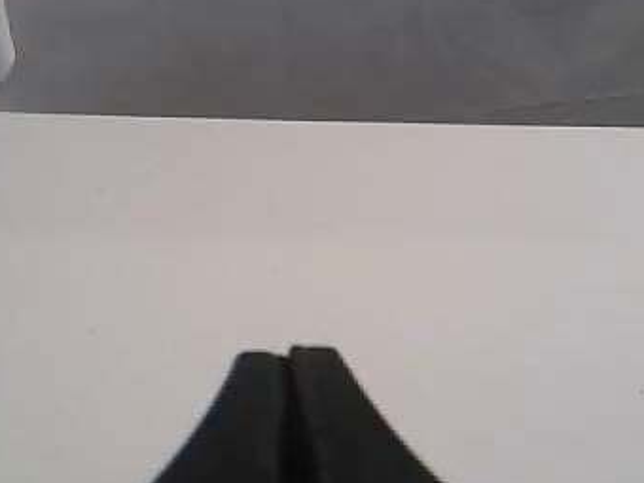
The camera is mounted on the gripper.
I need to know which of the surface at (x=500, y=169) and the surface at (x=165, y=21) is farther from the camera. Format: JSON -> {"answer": "surface at (x=165, y=21)"}
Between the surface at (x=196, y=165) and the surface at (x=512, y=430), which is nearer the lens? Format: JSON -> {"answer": "surface at (x=512, y=430)"}
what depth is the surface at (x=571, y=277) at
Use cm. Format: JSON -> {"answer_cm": 49.5}
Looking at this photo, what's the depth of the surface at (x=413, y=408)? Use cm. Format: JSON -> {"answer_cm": 40.9}
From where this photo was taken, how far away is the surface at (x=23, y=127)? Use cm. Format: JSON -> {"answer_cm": 67.3}
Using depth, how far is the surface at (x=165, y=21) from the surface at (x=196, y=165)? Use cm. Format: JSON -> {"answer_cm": 35.8}
